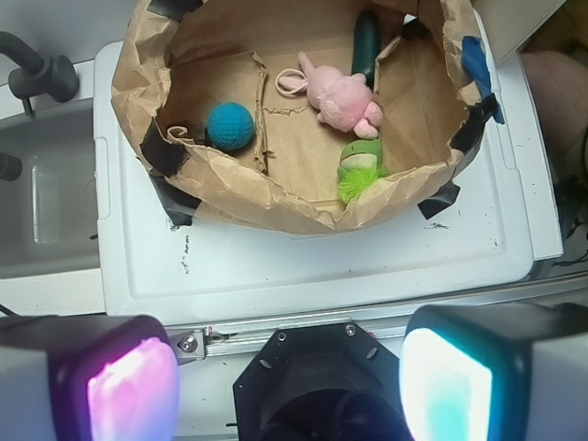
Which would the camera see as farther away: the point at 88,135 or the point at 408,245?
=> The point at 88,135.
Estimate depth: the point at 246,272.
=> Somewhere near 0.281 meters.
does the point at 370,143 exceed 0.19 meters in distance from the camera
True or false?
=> True.
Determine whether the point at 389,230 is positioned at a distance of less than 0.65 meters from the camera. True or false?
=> True.
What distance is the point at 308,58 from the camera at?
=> I'd say 0.284 meters.
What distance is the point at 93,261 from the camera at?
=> I'd say 0.298 meters.
